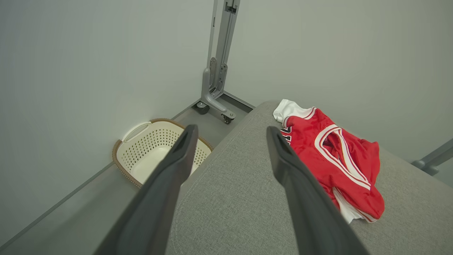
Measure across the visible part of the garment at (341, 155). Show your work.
True size ~ 25.0 cm
Edges: (306, 108), (383, 211)
Size in the image = sqrt((383 - 306)**2 + (211 - 108)**2) = 129 px
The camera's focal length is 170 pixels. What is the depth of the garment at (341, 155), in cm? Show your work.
Depth = focal length * true size / size in the image = 170 * 25.0 / 129 = 32.9 cm
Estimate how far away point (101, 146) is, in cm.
48.7
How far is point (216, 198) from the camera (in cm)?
27.9
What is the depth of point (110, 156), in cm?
53.2
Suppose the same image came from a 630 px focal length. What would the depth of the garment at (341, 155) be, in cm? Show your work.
Depth = focal length * true size / size in the image = 630 * 25.0 / 129 = 122.1 cm
